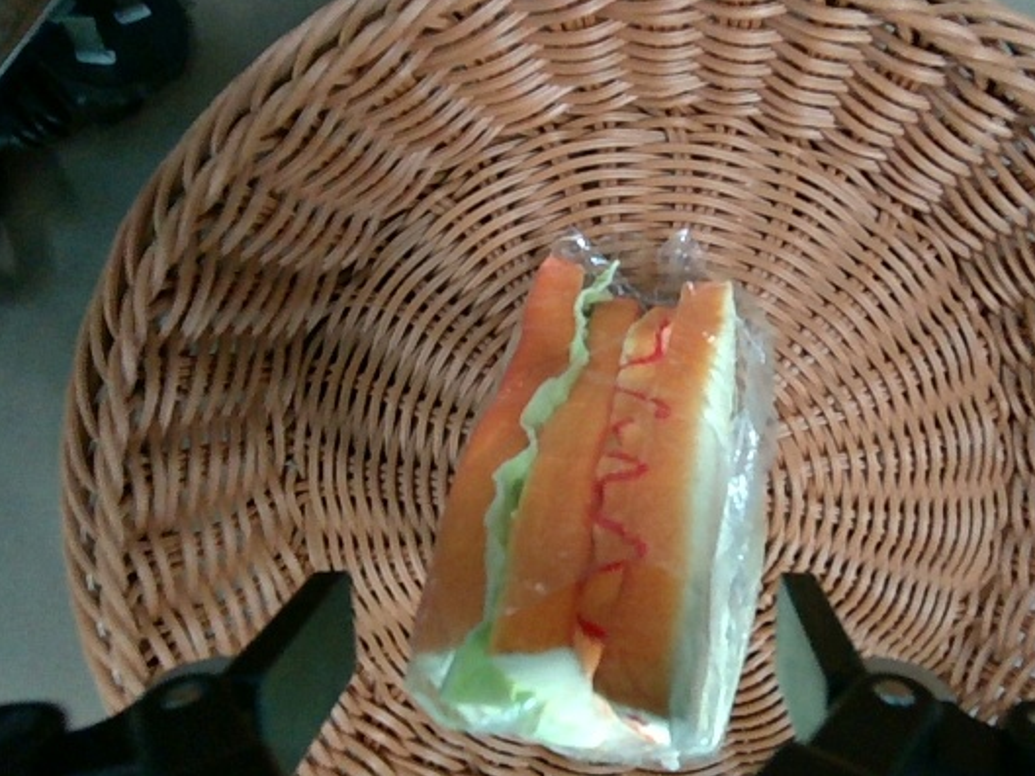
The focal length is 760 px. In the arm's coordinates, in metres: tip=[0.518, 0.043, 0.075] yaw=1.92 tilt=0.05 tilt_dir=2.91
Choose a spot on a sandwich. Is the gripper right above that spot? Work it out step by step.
Sandwich: at (591, 526)
Spot straight below the gripper: (571, 593)
Gap right in the image ≈ 0.005 m
Gap up in the image ≈ 0.029 m
Image right, in the arm's axes = (cos(yaw), sin(yaw)) = (cos(1.92), sin(1.92)) = (-0.342, 0.940)
Image up, in the arm's axes = (-sin(yaw), cos(yaw)) = (-0.940, -0.342)
Move = gap right · image right + gap up · image up = 0.005 · (-0.342, 0.940) + 0.029 · (-0.940, -0.342) = (-0.029, -0.005) m
New position = tip + move = (0.518, 0.043) + (-0.029, -0.005) = (0.489, 0.038) m
Length of the move = √((-0.029)² + (-0.005)²) = 0.029 m
Lined up (within 0.02 m)? 0.029 ≥ 0.02, so no
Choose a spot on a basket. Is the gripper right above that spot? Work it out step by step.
Basket: at (1014, 362)
Spot straight below the gripper: (571, 593)
Gap right in the image ≈ 0.127 m
Gap up in the image ≈ 0.040 m
Image right, in the arm's axes = (cos(yaw), sin(yaw)) = (cos(1.92), sin(1.92)) = (-0.342, 0.940)
Image up, in the arm's axes = (-sin(yaw), cos(yaw)) = (-0.940, -0.342)
Move = gap right · image right + gap up · image up = 0.127 · (-0.342, 0.940) + 0.040 · (-0.940, -0.342) = (-0.081, 0.106) m
New position = tip + move = (0.518, 0.043) + (-0.081, 0.106) = (0.437, 0.149) m
Length of the move = √((-0.081)² + 0.106²) = 0.133 m
Lined up (within 0.02 m)? 0.133 ≥ 0.02, so no
